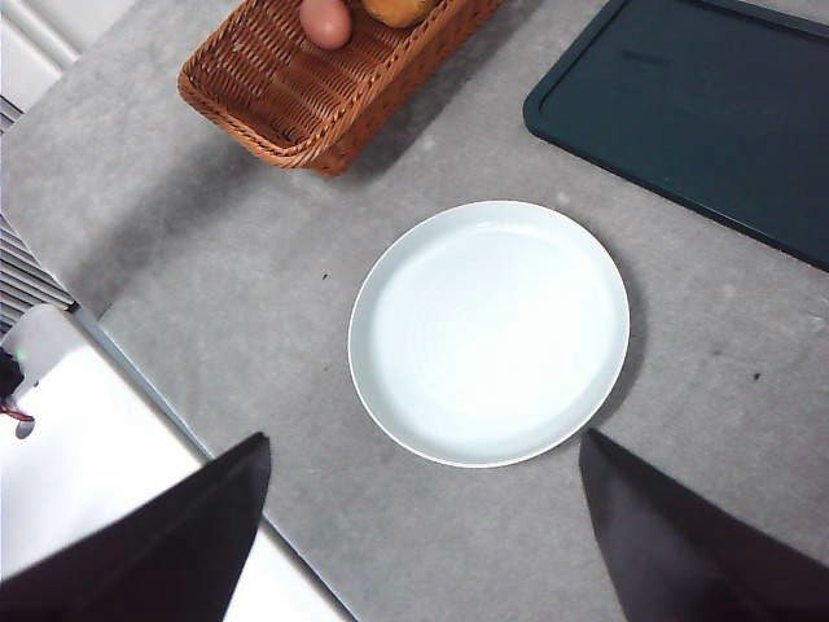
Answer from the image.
What's the along-axis gap between the gripper tips and the white plate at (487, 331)?
Options: 10 inches | 5 inches
=> 10 inches
The white plate on the left side of the tool?
Options: No | Yes
=> No
